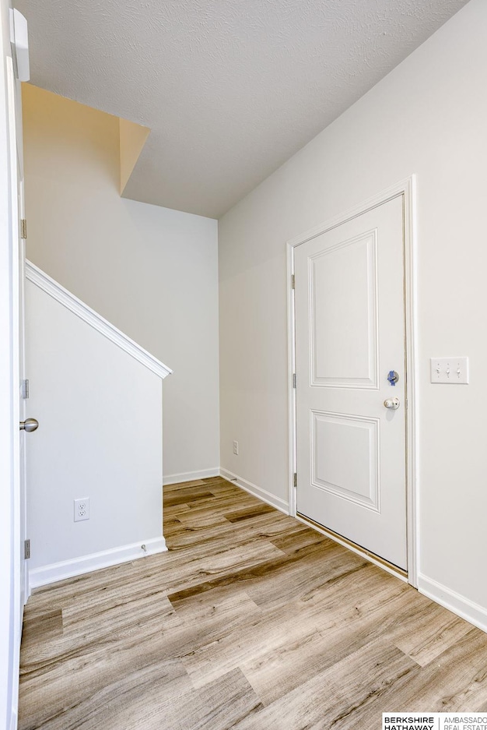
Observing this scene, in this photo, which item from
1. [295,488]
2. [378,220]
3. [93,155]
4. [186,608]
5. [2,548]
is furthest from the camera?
[93,155]

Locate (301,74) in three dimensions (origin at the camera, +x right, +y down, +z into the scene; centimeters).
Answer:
(30, -148, 182)

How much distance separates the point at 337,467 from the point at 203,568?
0.96m

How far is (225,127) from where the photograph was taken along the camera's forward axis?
7.27 feet

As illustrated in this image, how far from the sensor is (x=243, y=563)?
6.37ft

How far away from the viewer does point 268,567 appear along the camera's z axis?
190cm

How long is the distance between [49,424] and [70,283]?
1.51 meters

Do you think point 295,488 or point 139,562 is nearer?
point 139,562

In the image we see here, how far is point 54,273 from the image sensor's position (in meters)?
2.83

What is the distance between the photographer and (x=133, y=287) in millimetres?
3162

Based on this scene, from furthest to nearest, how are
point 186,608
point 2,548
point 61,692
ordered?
point 186,608
point 61,692
point 2,548

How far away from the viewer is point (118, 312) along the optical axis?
3094mm

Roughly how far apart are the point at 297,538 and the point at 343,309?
1444 mm

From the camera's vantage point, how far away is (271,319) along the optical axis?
279 centimetres

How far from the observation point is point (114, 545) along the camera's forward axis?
198 cm

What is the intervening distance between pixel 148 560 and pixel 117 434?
73cm

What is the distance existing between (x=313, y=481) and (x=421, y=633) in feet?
3.42

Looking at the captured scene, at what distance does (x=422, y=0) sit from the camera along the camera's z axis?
1.45 meters

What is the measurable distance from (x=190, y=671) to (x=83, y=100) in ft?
9.22

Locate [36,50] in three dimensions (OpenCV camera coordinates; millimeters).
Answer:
(-985, -1500, 1713)

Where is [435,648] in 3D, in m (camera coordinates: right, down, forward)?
(0.73, 1.07, 1.33)

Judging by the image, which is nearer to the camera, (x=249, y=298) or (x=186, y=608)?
(x=186, y=608)

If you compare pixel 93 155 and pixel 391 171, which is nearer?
pixel 391 171
